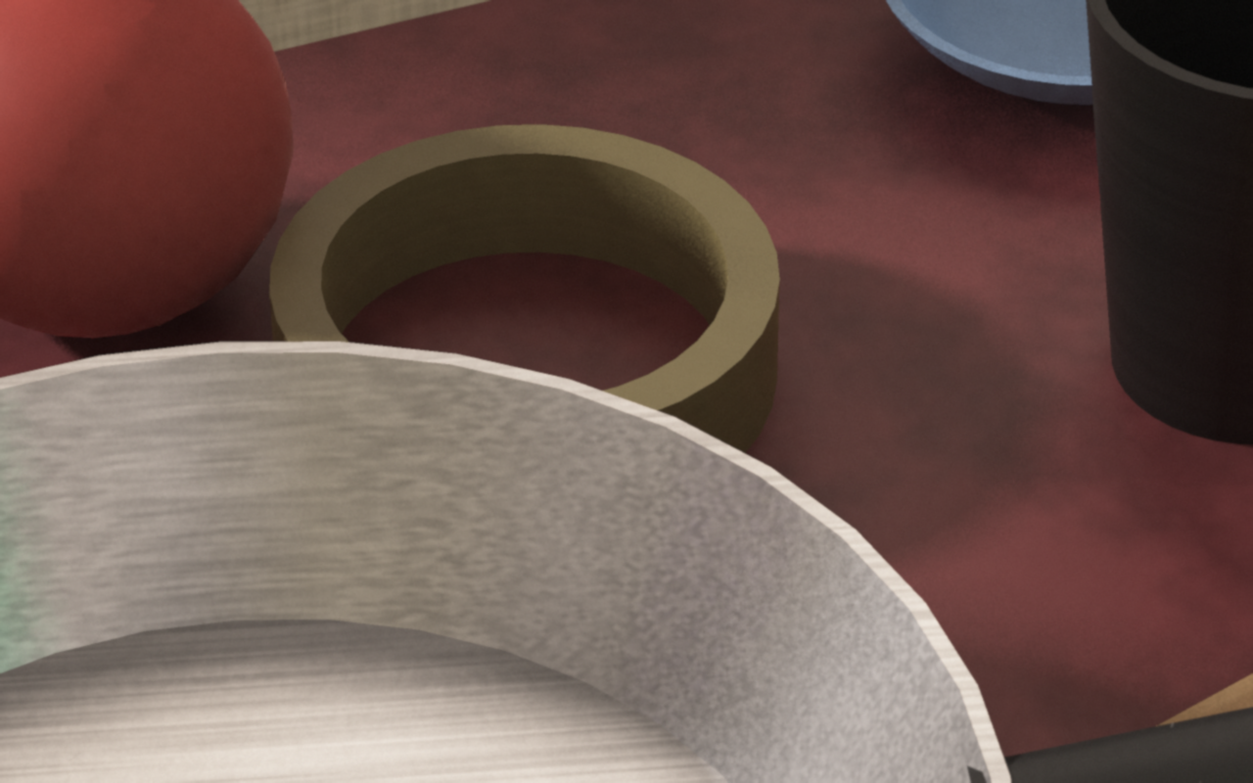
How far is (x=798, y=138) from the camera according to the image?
865 millimetres

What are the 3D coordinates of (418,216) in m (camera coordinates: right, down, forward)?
(-0.040, -0.034, 0.822)

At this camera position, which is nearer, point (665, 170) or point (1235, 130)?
point (1235, 130)

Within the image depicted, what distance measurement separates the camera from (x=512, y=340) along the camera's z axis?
81.4 cm

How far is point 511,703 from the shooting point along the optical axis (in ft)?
2.390

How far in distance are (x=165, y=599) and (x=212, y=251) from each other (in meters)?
0.076

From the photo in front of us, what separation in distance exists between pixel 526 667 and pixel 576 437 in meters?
0.041

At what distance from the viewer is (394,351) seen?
0.738m

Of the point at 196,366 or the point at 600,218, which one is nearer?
the point at 196,366

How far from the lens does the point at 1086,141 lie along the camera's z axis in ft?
2.834

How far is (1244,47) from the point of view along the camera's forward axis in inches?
31.35

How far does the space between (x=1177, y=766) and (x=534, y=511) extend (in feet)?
0.442

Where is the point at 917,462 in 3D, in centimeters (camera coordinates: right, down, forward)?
(5.4, 1.3, 78.5)

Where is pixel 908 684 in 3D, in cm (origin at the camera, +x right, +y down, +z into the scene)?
(4.5, 4.7, 68.2)

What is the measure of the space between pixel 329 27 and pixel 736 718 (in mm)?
448

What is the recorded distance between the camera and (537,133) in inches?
32.49

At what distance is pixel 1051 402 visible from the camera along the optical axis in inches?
31.44

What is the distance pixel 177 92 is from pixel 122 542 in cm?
8.8

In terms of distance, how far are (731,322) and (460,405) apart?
0.066m

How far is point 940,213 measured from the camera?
33.26 inches

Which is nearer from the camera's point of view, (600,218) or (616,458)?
(616,458)
